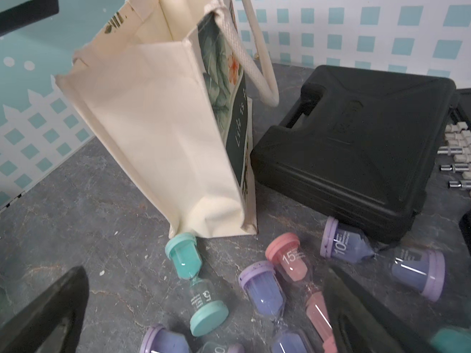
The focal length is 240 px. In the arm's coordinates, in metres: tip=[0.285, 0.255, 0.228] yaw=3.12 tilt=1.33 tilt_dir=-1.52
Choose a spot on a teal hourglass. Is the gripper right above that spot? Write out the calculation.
Teal hourglass: pixel (184, 256)
Where the gripper would land: below the picture
Offset right in the picture ≈ -0.086 m
Offset up in the picture ≈ 0.108 m
Picture right, in the arm's axes = (cos(yaw), sin(yaw)) = (cos(3.12), sin(3.12)) = (-1.000, 0.022)
Picture up, in the arm's axes = (-sin(yaw), cos(yaw)) = (-0.022, -1.000)
Move = offset right * picture right + offset up * picture up = -0.086 * (-1.000, 0.022) + 0.108 * (-0.022, -1.000) = (0.084, -0.110) m
Goal = tip + move = (0.285, 0.255) + (0.084, -0.110) = (0.369, 0.145) m
Length of the move = sqrt(0.084^2 + (-0.110)^2) = 0.138 m
Lined up (within 0.02 m)? 0.138 >= 0.02, so no
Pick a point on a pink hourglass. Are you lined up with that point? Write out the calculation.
Pink hourglass: pixel (289, 256)
Where the gripper would land: below the picture
Offset right in the picture ≈ 0.039 m
Offset up in the picture ≈ 0.088 m
Picture right, in the arm's axes = (cos(yaw), sin(yaw)) = (cos(3.12), sin(3.12)) = (-1.000, 0.022)
Picture up, in the arm's axes = (-sin(yaw), cos(yaw)) = (-0.022, -1.000)
Move = offset right * picture right + offset up * picture up = 0.039 * (-1.000, 0.022) + 0.088 * (-0.022, -1.000) = (-0.041, -0.087) m
Goal = tip + move = (0.285, 0.255) + (-0.041, -0.087) = (0.244, 0.168) m
Length of the move = sqrt((-0.041)^2 + (-0.087)^2) = 0.096 m
Lined up (within 0.02 m)? 0.096 >= 0.02, so no
